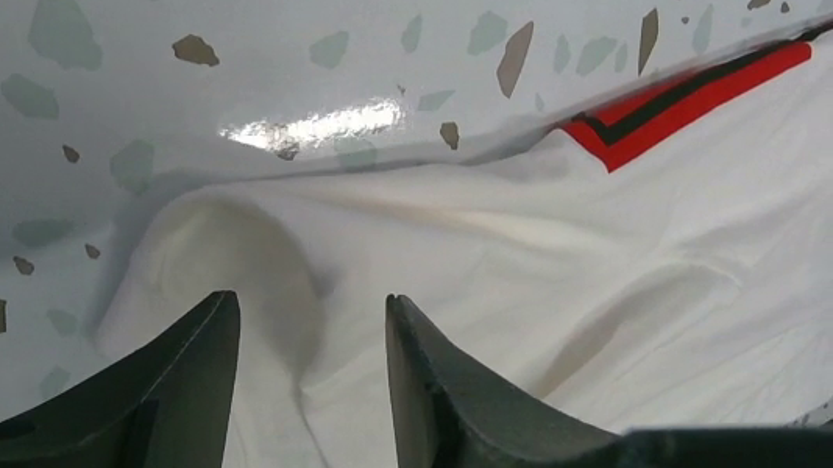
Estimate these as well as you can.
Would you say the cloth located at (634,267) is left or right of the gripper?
right
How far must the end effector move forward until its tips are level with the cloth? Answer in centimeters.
10.1 centimeters
